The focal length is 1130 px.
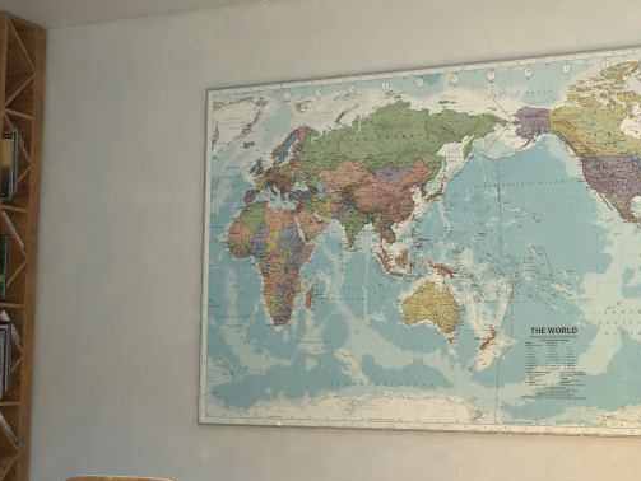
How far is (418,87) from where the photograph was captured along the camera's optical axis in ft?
21.2

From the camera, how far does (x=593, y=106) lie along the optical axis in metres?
6.00

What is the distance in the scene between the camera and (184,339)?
6948 millimetres

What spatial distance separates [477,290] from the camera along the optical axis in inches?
243

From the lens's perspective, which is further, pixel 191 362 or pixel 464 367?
pixel 191 362

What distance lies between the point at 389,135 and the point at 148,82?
1.73 metres

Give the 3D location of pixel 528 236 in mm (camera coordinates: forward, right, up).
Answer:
(6076, 1127, 24)

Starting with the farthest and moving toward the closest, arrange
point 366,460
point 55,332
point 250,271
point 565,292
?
1. point 55,332
2. point 250,271
3. point 366,460
4. point 565,292

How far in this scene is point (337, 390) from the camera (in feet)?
21.2

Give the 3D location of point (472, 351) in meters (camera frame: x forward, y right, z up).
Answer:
(6.14, 0.83, -0.61)

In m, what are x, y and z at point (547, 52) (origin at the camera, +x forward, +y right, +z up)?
(6.16, 1.25, 1.04)

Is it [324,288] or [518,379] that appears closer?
[518,379]

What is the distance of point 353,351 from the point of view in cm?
644

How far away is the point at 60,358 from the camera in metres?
7.33

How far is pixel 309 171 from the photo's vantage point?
6.69 meters

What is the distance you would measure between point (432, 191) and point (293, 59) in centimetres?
124

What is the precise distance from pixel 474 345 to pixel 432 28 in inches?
72.3

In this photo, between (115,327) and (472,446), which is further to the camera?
(115,327)

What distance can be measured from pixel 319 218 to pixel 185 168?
100cm

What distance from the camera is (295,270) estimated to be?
6.66 metres

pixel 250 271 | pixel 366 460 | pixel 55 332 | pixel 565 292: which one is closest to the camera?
pixel 565 292

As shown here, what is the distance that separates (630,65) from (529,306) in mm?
1392

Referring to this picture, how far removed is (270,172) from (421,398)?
164 centimetres
